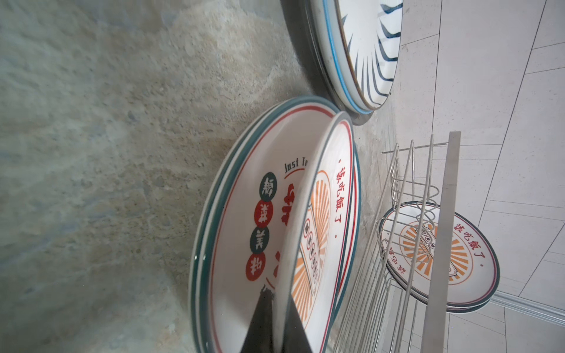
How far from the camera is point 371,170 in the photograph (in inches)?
14.10

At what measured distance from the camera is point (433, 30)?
37.2 centimetres

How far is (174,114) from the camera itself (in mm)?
94

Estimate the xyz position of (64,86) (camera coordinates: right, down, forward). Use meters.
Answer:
(-0.070, -0.032, 0.066)

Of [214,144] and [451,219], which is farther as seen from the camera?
[451,219]

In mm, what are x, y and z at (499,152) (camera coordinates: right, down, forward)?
(506, -76, 440)

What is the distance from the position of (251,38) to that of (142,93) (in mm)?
77

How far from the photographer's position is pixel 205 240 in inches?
3.23

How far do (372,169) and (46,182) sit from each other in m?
0.399

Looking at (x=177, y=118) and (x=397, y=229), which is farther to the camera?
(x=397, y=229)

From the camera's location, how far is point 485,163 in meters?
0.467

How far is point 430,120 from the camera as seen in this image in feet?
1.542

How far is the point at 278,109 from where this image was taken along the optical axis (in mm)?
107

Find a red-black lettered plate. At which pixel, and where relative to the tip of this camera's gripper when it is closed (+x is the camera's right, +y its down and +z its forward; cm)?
[259,226], offset (-0.8, -2.8, 3.4)

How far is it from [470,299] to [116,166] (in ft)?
1.540

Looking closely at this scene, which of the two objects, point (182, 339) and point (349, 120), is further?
point (349, 120)

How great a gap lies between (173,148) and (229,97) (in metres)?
0.044

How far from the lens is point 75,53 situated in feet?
0.221
